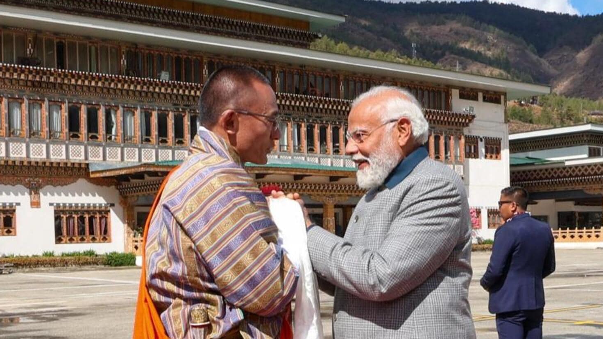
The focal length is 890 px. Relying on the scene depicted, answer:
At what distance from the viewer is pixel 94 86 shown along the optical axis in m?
36.7

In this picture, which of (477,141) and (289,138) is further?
(477,141)

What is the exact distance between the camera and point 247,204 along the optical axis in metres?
3.17

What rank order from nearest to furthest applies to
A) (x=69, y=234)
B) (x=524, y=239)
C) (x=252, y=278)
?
(x=252, y=278)
(x=524, y=239)
(x=69, y=234)

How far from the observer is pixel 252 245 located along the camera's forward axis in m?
3.11

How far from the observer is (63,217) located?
119 ft

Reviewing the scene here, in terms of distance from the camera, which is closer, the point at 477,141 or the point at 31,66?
the point at 31,66

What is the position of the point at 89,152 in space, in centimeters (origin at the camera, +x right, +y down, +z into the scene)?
(-878, -72, 3676)

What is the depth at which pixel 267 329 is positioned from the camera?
3.18 meters

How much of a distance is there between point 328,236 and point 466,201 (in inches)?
23.8

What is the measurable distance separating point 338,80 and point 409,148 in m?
42.5

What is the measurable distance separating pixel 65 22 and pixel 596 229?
34690 mm

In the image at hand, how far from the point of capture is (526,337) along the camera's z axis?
22.5 feet

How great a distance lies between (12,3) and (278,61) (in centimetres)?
1270

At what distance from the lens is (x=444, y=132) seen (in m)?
49.6

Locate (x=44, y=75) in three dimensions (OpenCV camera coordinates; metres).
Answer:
(-10.13, -3.70, 35.05)

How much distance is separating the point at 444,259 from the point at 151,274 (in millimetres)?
1143

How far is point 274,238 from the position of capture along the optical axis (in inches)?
127

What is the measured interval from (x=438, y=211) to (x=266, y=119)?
0.77m

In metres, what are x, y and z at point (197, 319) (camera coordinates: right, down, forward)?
(-0.36, 0.53, 3.11)

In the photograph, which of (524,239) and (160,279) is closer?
(160,279)

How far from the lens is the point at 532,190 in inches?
2287

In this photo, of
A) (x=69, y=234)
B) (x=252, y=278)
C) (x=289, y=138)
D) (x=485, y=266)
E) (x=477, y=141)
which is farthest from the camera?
(x=477, y=141)
